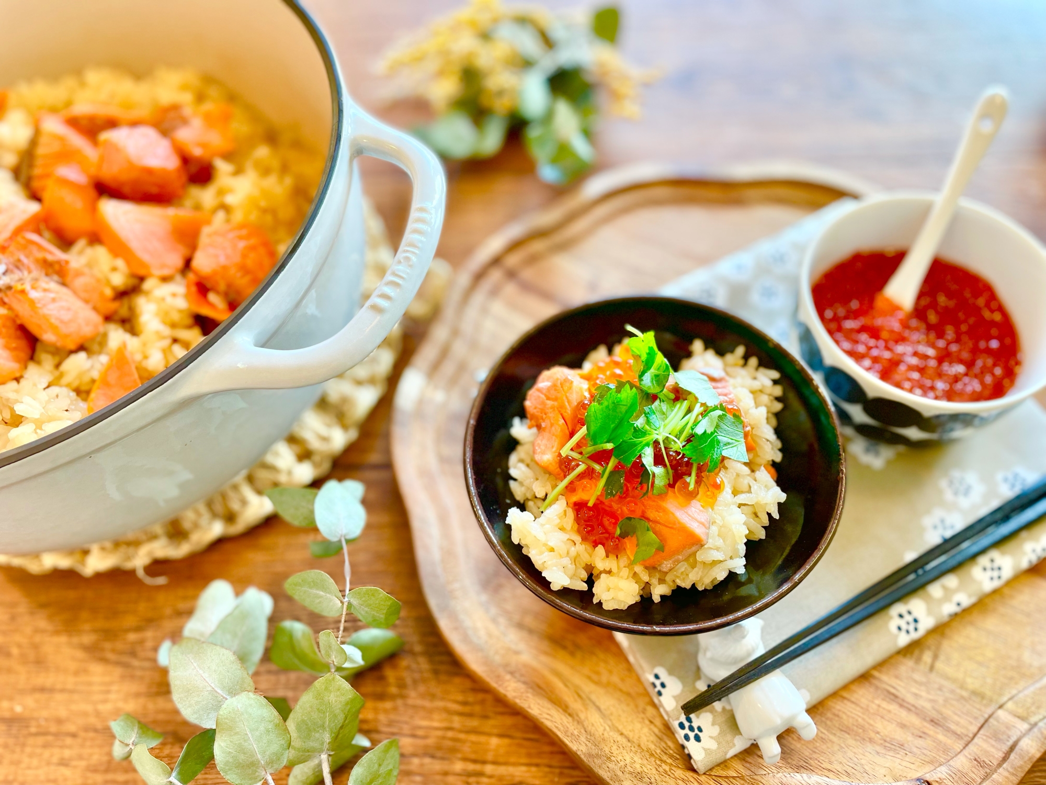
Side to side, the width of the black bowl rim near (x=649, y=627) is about 11.9cm.
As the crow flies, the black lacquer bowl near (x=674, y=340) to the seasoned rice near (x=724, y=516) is 7.7cm.
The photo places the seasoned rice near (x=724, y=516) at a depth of 31.9cm.
